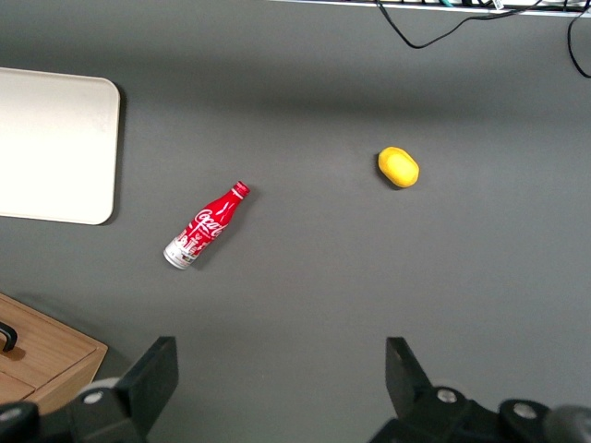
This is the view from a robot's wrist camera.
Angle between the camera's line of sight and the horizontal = 86°
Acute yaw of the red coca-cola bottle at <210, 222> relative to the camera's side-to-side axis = 45°
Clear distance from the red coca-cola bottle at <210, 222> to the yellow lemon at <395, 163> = 0.234 m
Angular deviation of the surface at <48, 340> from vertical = 3°
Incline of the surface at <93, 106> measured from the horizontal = 1°
